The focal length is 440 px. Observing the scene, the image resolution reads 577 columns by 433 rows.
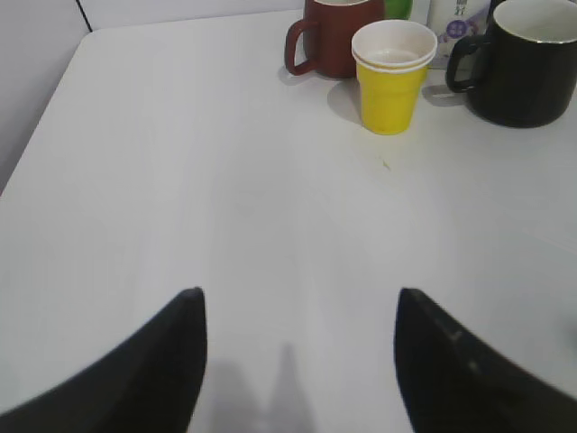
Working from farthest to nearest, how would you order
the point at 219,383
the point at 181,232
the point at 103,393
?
the point at 181,232, the point at 219,383, the point at 103,393

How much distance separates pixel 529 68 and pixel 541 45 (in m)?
0.02

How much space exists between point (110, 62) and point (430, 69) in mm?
386

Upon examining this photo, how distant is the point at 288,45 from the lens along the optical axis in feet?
1.51

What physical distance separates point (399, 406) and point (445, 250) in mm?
119

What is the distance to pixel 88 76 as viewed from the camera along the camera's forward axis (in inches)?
21.36

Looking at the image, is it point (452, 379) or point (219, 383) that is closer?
point (452, 379)

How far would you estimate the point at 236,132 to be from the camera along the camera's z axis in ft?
1.46

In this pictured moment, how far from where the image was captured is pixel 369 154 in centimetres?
40.6

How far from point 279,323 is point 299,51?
1.157 ft

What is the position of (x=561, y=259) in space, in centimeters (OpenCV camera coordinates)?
(19.1, 4.0, 31.3)

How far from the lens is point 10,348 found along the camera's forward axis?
30.9cm

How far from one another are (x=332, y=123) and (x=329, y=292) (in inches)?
7.62

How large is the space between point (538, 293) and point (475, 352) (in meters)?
0.25

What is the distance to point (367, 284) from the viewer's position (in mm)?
315

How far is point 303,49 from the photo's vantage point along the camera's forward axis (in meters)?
0.51

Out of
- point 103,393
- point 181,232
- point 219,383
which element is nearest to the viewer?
point 103,393

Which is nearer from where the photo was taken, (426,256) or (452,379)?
(452,379)

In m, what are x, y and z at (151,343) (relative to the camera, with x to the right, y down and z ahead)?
(-0.027, 0.027, 0.086)

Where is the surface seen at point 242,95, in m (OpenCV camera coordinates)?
(-0.050, -0.117, 0.488)

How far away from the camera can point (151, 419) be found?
0.266 feet

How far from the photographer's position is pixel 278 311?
1.009 ft
